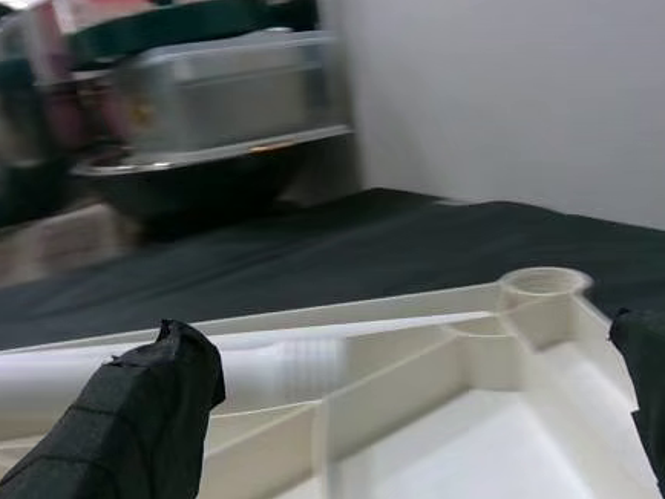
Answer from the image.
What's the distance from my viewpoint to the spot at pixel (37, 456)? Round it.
0.07 metres.

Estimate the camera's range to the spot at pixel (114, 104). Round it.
0.97 metres.

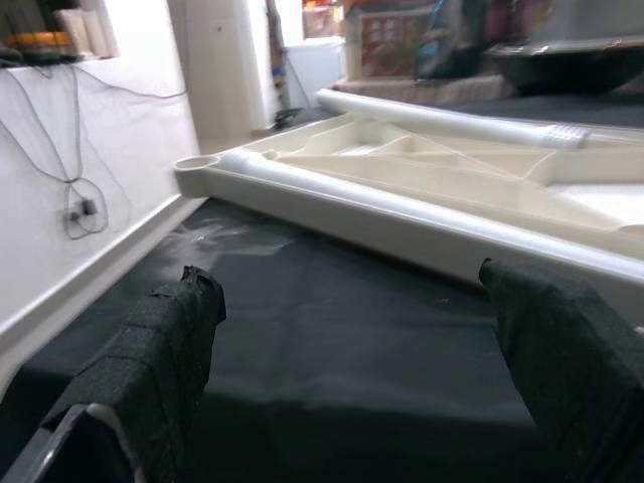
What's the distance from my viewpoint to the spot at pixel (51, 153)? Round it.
1.23 metres.

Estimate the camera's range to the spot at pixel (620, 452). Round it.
0.06 metres.

